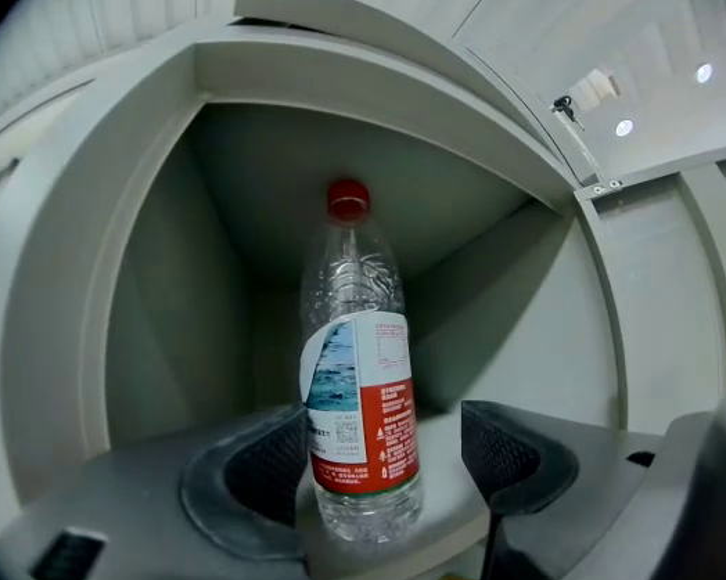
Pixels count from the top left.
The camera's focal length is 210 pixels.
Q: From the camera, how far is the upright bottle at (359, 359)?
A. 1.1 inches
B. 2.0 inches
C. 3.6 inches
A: C.
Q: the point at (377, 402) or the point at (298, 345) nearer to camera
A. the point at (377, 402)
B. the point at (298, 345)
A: A.
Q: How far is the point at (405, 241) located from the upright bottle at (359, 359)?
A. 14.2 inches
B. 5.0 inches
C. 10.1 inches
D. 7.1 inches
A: D.
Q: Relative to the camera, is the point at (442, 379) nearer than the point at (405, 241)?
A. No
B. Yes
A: A.
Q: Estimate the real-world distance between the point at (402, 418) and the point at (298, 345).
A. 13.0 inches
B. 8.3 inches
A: A.
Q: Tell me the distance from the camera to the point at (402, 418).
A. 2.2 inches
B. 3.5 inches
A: B.
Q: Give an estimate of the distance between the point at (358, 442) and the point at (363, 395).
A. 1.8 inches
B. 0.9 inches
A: B.
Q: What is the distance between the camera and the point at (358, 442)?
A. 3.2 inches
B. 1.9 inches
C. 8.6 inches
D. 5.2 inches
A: A.
